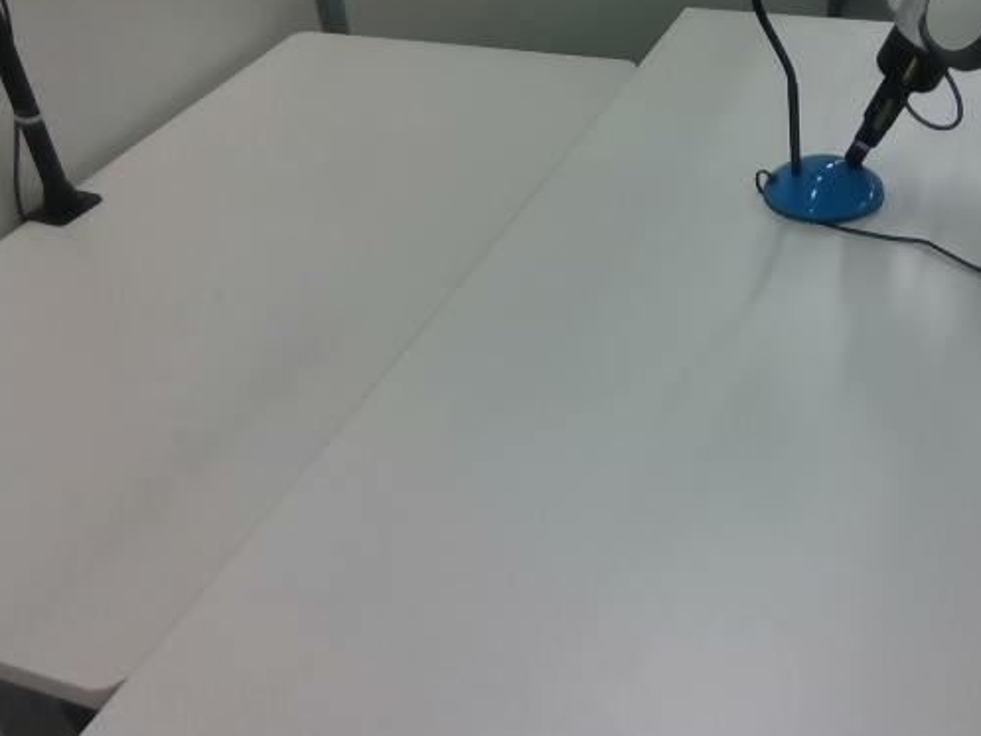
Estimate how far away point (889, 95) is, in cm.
130.1
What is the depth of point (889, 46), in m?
1.282
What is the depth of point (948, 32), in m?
1.100
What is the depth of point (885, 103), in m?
1.306
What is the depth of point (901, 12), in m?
1.253
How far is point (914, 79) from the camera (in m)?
1.279
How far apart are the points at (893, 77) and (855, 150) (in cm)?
11.9
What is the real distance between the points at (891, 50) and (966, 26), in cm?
19.6
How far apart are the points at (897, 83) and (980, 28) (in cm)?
20.9
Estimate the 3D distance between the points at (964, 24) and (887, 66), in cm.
20.3
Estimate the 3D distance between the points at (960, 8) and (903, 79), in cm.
19.8
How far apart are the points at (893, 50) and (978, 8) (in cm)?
20.5
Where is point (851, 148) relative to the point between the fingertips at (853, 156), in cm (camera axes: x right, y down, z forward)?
-0.5, -0.7, -1.4
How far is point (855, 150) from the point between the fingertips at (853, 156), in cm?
2.3
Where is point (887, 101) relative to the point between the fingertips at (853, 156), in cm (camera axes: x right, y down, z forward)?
1.6, -4.5, -10.4
